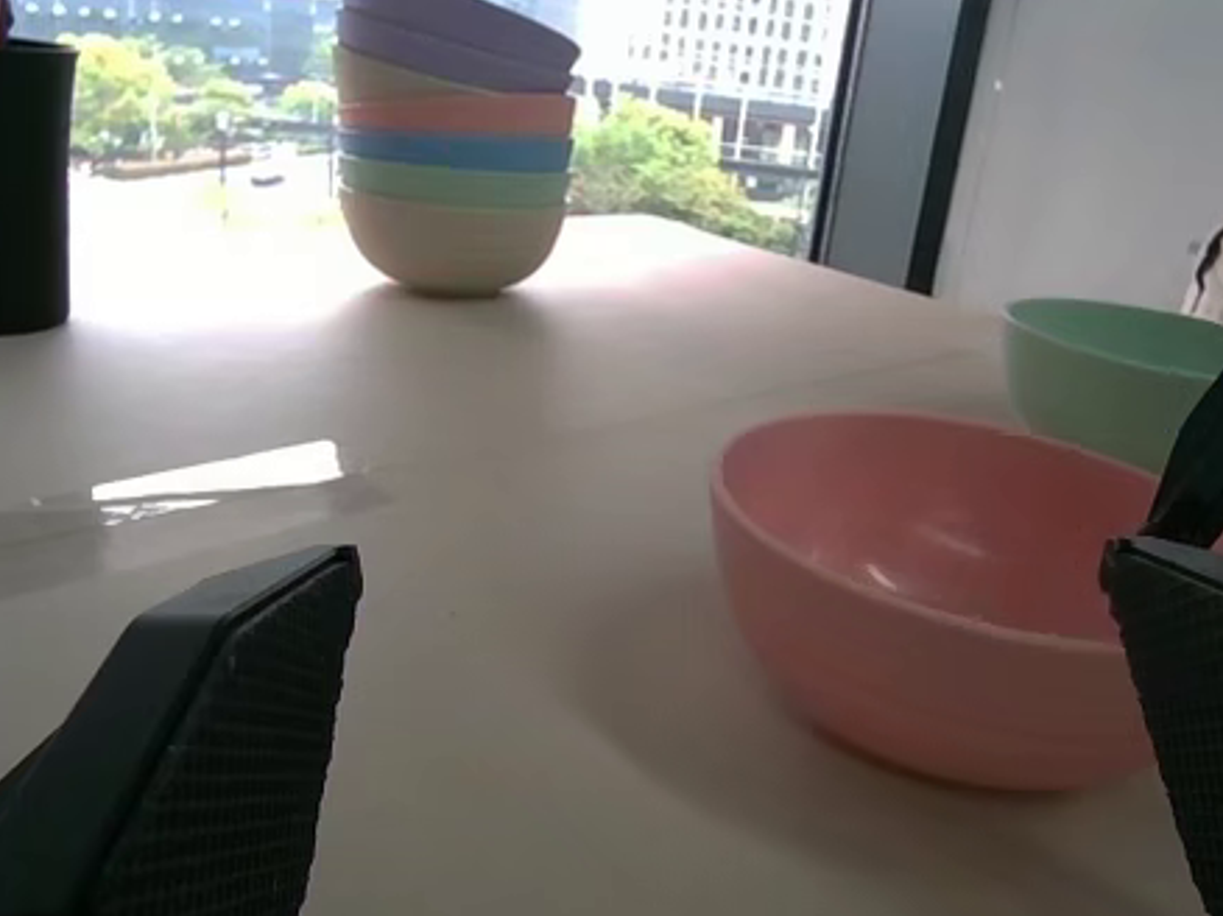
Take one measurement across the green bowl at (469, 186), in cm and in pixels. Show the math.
Physical span ≈ 11.5 cm
Endpoints: (343, 177), (566, 193)
Span in pixels = √((566 − 343)² + (193 − 177)²) = 224 px
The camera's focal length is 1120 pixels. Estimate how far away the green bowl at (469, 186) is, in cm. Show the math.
Distance = focal length × physical span / span in pixels = 1120 × 11.5 / 224 = 57.5 cm
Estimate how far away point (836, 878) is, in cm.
21.0
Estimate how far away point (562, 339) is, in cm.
56.1
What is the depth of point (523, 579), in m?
0.309
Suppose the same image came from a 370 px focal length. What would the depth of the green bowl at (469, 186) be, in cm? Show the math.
Distance = focal length × physical span / span in pixels = 370 × 11.5 / 224 = 19.0 cm
